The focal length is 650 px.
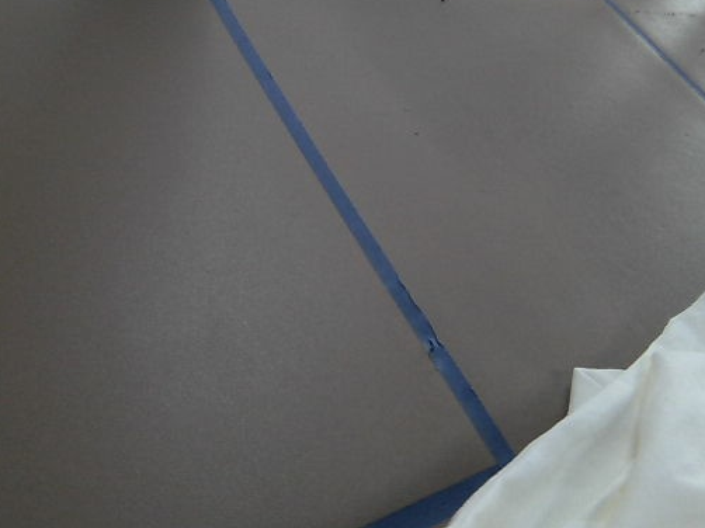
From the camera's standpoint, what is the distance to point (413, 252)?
31.5cm

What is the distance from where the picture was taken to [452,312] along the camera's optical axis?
0.976 ft

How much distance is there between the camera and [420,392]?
26.3 centimetres

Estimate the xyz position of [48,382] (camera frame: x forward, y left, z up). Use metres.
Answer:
(0.214, 0.100, -0.039)

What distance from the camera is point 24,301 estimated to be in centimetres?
23.0

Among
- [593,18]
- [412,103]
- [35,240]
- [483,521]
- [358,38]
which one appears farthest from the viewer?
[593,18]

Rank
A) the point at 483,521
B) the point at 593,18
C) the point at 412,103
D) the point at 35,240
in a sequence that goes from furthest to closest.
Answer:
the point at 593,18 > the point at 412,103 > the point at 35,240 > the point at 483,521

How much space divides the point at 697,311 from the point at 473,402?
0.15m

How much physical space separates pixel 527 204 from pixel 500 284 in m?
0.07

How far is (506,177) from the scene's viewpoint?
1.249 feet

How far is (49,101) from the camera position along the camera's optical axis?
296 mm

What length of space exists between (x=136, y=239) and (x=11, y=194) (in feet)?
0.17

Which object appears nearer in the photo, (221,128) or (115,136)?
(115,136)

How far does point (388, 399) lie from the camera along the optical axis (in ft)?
0.84

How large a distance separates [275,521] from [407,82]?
287mm

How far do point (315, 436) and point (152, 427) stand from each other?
5.7 cm

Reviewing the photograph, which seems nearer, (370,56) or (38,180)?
(38,180)

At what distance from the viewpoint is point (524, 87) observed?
458 mm

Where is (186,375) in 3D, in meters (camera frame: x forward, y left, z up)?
(0.233, 0.060, -0.040)

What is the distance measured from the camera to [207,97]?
33.5cm

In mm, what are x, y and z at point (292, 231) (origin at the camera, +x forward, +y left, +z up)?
(296, 27, 15)

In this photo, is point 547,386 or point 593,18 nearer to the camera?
point 547,386

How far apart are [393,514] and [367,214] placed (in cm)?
14.7
